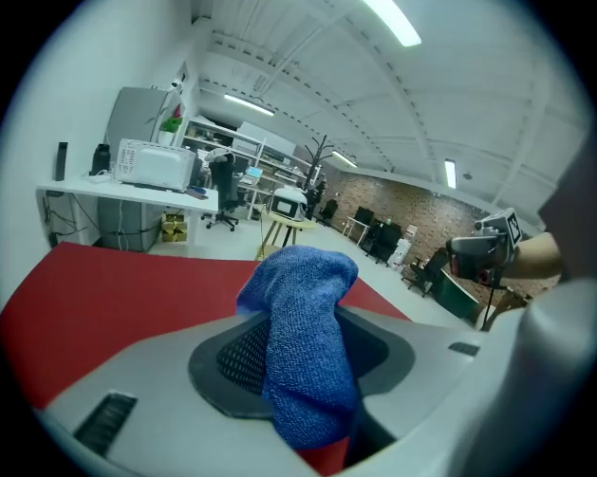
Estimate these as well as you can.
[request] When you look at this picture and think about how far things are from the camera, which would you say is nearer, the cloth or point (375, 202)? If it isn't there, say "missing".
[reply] The closer one is the cloth.
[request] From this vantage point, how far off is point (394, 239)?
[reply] Depth: 11.8 ft.
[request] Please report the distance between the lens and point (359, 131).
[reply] I'd say 9.5 ft.
